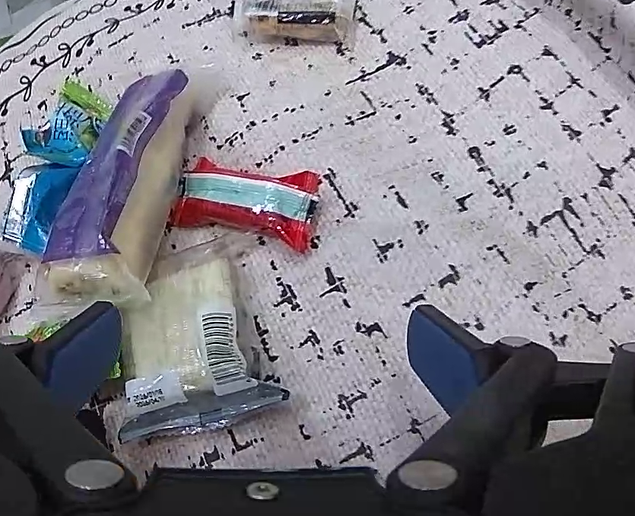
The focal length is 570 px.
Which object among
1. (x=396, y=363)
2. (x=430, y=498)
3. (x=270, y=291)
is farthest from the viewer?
(x=270, y=291)

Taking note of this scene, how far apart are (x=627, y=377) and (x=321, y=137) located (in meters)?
0.184

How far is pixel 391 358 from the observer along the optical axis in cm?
20.7

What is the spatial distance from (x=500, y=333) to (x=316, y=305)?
71mm

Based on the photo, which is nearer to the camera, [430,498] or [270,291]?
[430,498]

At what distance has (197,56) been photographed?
10.93 inches

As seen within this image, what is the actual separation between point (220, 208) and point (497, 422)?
0.581 ft

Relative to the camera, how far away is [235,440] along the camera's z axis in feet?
0.691

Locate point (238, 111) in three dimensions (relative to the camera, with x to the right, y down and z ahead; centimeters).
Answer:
(-3.7, -6.8, 25.8)

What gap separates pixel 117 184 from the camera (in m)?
0.209

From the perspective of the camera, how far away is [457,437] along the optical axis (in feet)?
0.229

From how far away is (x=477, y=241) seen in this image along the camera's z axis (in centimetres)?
21.0

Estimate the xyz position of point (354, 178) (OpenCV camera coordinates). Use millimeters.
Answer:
(15, -32, 231)

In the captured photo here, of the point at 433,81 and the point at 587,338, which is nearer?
the point at 587,338

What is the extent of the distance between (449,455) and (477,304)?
141 millimetres

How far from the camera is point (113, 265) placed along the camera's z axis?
0.651 ft

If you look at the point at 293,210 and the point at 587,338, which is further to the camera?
the point at 293,210

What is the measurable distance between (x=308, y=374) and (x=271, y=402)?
2.2 centimetres

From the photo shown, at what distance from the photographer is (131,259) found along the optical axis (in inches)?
8.06

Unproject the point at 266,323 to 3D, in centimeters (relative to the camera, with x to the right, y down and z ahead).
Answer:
(-2.0, 2.6, 22.6)

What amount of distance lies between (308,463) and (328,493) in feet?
0.495

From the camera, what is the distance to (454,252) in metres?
0.210

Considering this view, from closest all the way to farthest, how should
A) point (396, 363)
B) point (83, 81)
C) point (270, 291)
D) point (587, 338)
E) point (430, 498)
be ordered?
1. point (430, 498)
2. point (587, 338)
3. point (396, 363)
4. point (270, 291)
5. point (83, 81)
